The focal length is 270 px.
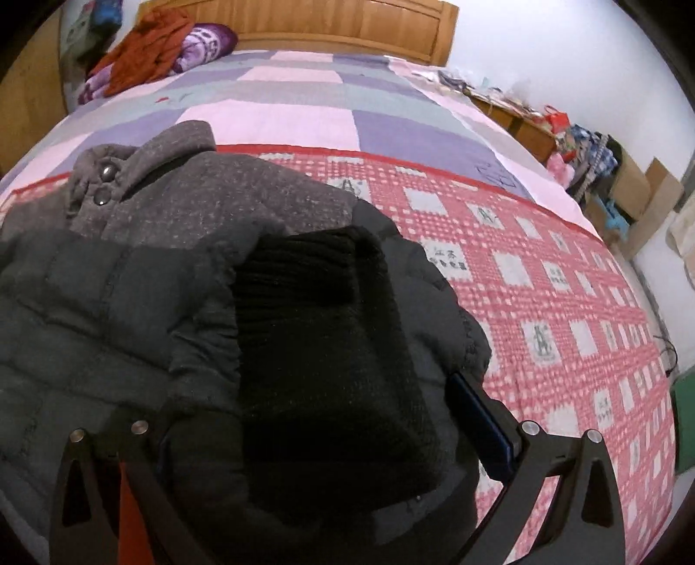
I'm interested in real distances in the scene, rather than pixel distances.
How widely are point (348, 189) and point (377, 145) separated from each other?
14.0 centimetres

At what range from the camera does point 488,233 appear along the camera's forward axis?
0.24m

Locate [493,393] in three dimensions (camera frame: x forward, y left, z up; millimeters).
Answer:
(144, -99, -65)

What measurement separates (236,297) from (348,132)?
0.34m

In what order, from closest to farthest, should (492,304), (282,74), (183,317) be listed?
1. (183,317)
2. (492,304)
3. (282,74)

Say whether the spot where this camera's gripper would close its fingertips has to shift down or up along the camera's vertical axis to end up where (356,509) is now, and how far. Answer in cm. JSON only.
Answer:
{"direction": "down", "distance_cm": 2.5}

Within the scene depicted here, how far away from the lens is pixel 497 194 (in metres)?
0.32

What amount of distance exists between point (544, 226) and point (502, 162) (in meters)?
0.22

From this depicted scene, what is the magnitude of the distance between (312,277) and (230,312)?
0.04 m

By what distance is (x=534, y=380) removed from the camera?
15.3cm

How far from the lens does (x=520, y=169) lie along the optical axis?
1.477 feet

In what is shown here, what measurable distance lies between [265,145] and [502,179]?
1.230 feet

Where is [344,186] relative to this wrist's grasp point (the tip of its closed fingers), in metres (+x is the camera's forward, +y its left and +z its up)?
(0.117, -0.003, 0.140)

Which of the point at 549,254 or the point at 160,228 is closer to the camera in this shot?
the point at 160,228

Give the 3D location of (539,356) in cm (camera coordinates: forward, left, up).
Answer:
(16.6, -15.9, -5.1)

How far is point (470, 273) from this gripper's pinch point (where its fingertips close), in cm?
14.1

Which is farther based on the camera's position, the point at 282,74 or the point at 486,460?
the point at 282,74

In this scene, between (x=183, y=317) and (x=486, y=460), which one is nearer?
(x=486, y=460)

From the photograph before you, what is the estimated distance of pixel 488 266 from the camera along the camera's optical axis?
214 millimetres

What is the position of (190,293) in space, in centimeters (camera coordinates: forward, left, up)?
(10.3, 6.4, 0.0)

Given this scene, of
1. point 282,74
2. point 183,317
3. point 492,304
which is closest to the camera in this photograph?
point 183,317

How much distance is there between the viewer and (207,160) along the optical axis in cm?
16.6

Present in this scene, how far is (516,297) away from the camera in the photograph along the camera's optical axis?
0.20 m

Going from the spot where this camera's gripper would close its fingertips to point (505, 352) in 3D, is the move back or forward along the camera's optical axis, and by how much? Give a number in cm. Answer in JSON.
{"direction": "forward", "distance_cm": 3.5}

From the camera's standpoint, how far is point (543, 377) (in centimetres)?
15.5

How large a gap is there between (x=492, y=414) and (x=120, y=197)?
10.22 inches

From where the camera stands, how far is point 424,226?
0.23 m
